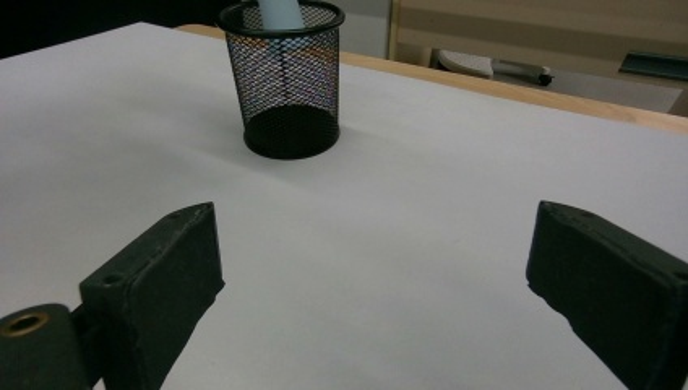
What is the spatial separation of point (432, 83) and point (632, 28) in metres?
1.104

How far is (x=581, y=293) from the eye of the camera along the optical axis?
0.076 meters

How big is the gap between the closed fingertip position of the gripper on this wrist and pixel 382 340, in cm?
8.4

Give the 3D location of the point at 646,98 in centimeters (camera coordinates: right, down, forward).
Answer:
(150.5, -47.7, 173.8)

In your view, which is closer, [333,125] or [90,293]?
[90,293]

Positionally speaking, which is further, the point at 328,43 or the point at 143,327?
the point at 328,43

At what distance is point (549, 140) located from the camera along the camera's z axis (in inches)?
11.91

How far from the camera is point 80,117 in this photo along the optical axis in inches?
13.10

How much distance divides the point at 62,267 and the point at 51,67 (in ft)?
1.188

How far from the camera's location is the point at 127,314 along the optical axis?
6.1 cm

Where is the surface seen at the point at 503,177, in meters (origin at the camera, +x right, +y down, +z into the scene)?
(0.120, -0.012, 0.263)

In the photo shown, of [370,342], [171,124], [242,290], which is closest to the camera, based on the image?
[370,342]

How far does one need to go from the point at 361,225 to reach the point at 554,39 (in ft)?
4.308

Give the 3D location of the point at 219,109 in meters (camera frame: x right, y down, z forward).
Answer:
(-0.121, -0.083, 0.346)

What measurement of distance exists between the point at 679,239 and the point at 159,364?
0.283 metres

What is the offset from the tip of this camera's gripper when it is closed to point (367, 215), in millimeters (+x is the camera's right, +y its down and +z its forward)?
(7, 7, 121)

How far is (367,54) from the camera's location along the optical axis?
59.61 inches

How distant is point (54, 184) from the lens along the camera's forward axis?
25.6 centimetres

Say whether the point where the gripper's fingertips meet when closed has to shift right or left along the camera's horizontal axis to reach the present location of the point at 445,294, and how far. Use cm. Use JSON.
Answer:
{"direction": "right", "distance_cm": 4.5}

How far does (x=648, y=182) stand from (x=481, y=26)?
1.219 meters

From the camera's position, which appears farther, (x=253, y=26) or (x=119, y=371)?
(x=253, y=26)

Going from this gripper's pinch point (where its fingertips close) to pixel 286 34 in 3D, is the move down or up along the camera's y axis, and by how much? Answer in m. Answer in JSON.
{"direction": "up", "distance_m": 0.107}

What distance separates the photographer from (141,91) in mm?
378

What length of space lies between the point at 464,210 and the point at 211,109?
25.5 centimetres

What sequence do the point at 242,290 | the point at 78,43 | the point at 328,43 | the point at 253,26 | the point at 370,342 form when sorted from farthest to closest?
the point at 78,43
the point at 253,26
the point at 328,43
the point at 242,290
the point at 370,342

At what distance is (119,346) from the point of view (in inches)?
2.47

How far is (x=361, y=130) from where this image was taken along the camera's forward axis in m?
0.316
